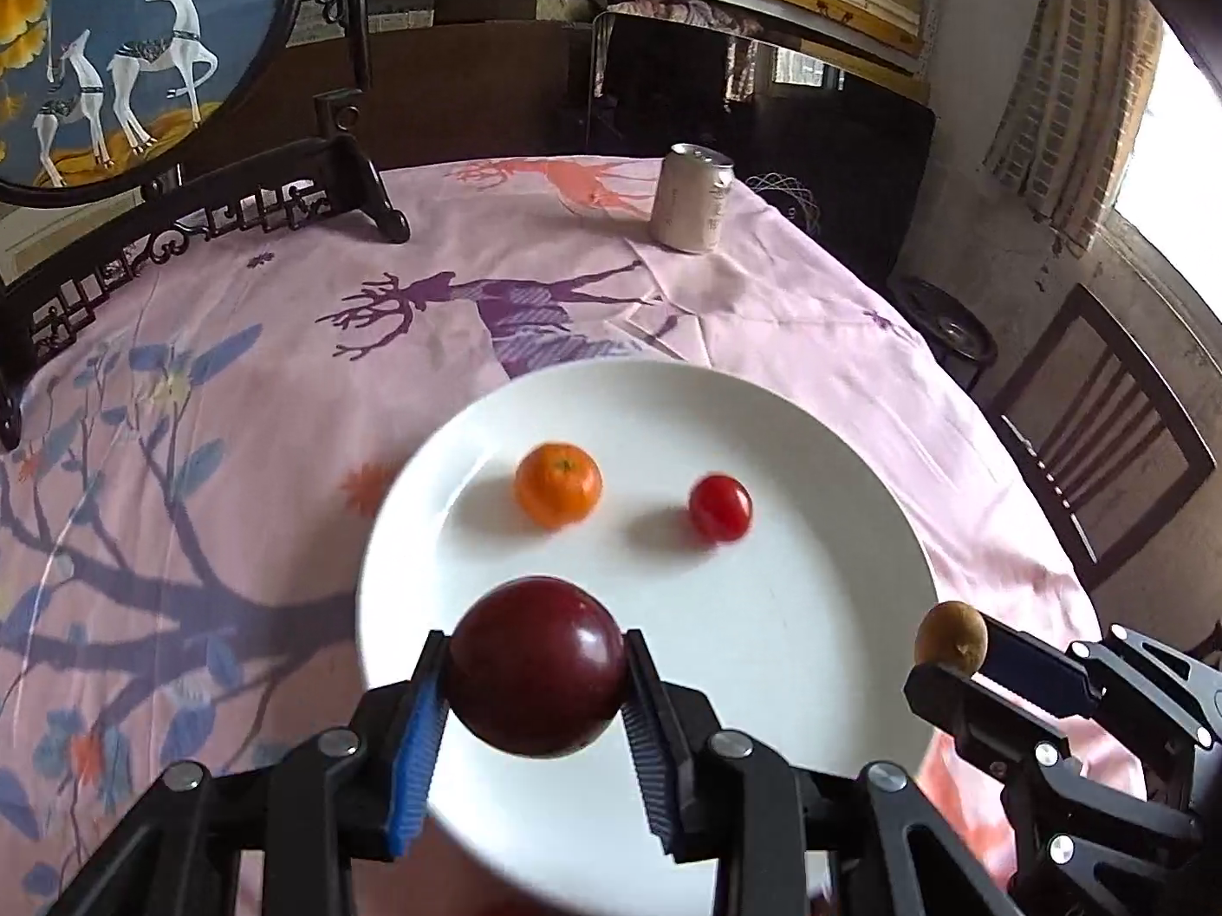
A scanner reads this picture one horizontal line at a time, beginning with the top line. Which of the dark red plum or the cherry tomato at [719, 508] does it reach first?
the cherry tomato

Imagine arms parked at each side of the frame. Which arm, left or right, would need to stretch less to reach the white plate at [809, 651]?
right

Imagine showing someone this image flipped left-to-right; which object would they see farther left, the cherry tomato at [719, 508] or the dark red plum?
the cherry tomato

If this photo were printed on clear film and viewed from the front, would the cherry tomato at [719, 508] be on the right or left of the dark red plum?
right

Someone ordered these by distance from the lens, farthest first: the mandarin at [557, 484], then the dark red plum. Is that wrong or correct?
correct

